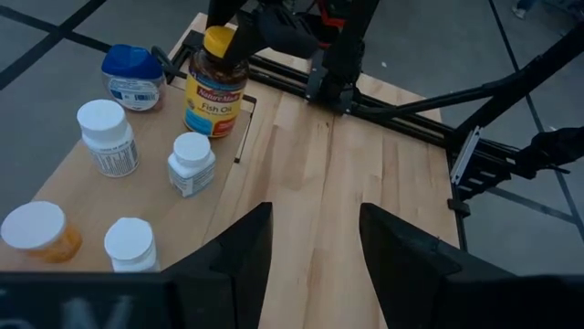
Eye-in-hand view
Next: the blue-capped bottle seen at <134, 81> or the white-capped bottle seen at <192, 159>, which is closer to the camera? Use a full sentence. Of the blue-capped bottle seen at <134, 81> and the white-capped bottle seen at <192, 159>, nearest the camera position is the white-capped bottle.
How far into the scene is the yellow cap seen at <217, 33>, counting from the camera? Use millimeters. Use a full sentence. From the lens, the yellow cap seen at <217, 33> is about 327 millimeters away.
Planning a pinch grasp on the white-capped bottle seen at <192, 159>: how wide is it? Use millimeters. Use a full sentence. To fit around the white-capped bottle seen at <192, 159>, the fingers should spread 50 millimeters.
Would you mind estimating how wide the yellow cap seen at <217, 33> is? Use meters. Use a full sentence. A grasp on the yellow cap seen at <217, 33> requires a jaw opening of about 0.031 meters.
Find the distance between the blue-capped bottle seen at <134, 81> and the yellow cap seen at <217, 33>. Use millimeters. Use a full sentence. The real-world distance between the blue-capped bottle seen at <134, 81> and the yellow cap seen at <217, 33> is approximately 136 millimeters.
